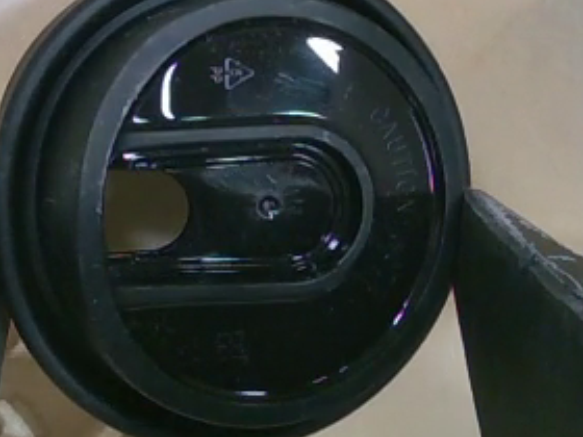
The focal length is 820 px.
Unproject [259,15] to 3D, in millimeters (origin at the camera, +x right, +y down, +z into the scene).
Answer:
(-5, -33, 126)

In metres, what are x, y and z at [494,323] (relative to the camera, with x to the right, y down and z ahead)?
(0.029, 0.015, 0.122)

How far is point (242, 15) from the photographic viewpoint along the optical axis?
12.5 centimetres

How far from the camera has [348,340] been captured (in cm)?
14.2

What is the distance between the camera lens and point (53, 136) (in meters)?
0.127

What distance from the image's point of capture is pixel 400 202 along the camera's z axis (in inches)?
5.48

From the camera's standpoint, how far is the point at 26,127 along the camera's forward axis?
12.7 centimetres

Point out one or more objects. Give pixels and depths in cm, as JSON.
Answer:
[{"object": "black lid", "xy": [236, 196], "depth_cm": 13.2}]

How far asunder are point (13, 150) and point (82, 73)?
0.016 metres

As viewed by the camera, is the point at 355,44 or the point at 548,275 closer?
the point at 548,275

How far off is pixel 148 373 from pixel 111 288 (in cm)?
1.5

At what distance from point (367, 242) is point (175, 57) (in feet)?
0.147

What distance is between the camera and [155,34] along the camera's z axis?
0.398 ft

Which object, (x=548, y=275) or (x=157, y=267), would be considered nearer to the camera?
(x=548, y=275)

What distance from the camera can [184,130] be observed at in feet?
0.415

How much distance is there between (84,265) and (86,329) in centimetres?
1.2

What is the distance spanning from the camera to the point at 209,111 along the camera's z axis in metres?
0.128
